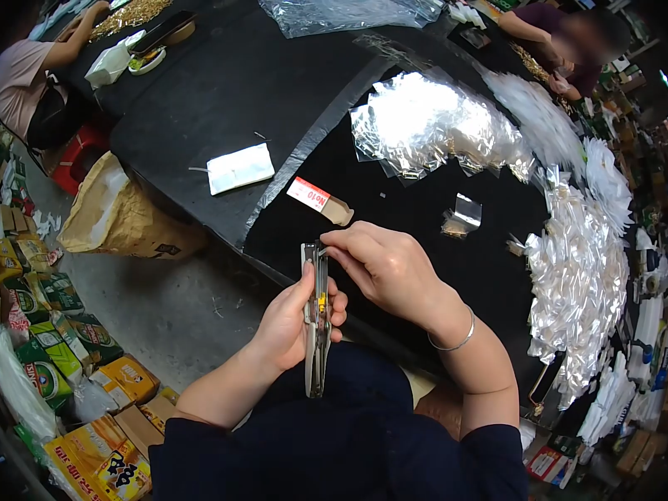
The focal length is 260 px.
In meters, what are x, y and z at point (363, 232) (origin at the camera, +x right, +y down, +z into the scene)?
(0.026, -0.015, 0.224)

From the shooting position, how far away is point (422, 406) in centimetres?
84.7

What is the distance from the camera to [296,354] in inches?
10.56

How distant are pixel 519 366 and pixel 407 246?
1.447 ft

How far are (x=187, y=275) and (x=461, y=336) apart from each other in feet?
3.403

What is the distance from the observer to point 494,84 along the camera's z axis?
0.452 m

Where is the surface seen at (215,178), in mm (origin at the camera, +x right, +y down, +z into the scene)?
(-161, -99, 313)

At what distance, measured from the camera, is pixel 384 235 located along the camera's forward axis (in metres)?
0.215

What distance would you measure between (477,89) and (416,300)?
1.791 feet

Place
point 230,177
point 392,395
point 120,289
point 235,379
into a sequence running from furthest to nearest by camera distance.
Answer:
point 120,289 → point 392,395 → point 230,177 → point 235,379

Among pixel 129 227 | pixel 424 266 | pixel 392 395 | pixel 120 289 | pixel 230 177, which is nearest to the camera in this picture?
pixel 424 266

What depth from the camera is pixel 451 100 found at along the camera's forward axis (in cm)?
37.0

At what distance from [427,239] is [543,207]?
0.366 metres

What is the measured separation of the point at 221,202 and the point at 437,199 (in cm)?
32.5

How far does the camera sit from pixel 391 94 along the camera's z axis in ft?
1.197

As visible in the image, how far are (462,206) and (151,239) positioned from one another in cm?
78.2

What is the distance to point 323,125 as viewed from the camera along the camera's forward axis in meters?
0.361

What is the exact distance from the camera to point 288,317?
256 mm

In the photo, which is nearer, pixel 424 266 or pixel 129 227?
pixel 424 266

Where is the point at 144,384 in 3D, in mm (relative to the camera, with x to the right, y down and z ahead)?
(-789, 547, 729)

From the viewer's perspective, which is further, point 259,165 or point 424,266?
point 259,165

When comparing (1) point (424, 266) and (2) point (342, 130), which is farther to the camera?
(2) point (342, 130)

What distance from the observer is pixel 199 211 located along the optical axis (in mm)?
313
